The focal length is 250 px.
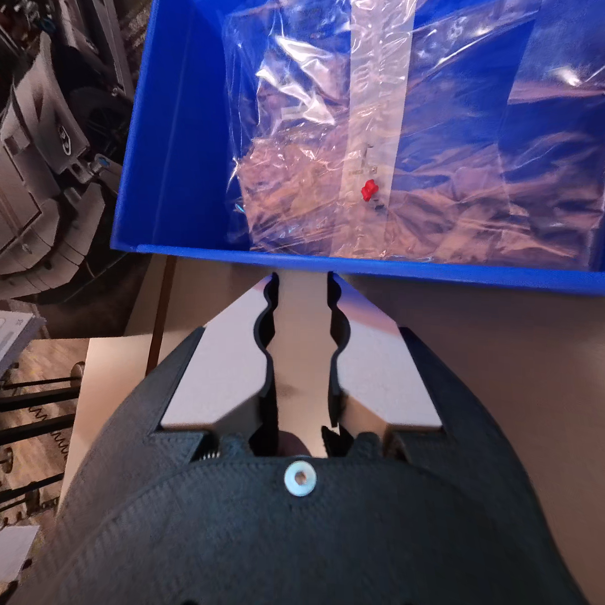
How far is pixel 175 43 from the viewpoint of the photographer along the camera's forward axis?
0.631 feet

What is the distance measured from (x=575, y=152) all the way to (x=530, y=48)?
0.226ft

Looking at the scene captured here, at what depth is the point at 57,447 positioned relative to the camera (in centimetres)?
208.2

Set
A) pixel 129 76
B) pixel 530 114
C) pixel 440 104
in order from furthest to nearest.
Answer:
1. pixel 129 76
2. pixel 440 104
3. pixel 530 114

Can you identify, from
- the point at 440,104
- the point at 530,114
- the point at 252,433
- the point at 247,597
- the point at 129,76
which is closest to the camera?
the point at 247,597

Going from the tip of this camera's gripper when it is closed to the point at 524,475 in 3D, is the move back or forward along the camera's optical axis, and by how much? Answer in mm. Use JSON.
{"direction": "back", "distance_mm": 98}

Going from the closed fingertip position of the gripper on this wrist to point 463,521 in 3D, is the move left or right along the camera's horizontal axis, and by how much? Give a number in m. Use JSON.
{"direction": "right", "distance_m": 0.028}

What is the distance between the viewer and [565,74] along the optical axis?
141mm

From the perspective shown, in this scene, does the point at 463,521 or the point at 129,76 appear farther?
the point at 129,76

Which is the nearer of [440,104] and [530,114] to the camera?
[530,114]

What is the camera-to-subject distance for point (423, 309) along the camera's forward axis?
6.78 inches

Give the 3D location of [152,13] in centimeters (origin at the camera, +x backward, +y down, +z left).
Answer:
(-17.9, -20.5, 10.6)

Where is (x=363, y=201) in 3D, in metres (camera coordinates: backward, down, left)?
(-0.186, -0.074, -0.045)

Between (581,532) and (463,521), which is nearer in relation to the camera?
(463,521)

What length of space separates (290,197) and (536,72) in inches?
6.43

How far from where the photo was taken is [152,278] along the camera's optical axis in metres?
0.33

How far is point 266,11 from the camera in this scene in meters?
0.19

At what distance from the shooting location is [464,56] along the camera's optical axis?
0.16 metres

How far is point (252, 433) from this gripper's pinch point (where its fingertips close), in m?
0.10

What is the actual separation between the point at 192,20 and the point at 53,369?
3089 millimetres

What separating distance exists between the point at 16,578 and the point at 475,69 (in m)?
3.16

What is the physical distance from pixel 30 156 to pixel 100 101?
7.8 cm

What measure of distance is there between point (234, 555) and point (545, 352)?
177 millimetres

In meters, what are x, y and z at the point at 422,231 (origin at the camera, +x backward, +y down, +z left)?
(-0.169, -0.047, -0.080)

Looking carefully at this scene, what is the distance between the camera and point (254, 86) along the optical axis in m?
0.22

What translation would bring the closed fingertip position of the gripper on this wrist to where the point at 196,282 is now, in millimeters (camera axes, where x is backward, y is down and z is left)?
(-134, -7, 119)

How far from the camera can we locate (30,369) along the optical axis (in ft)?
8.29
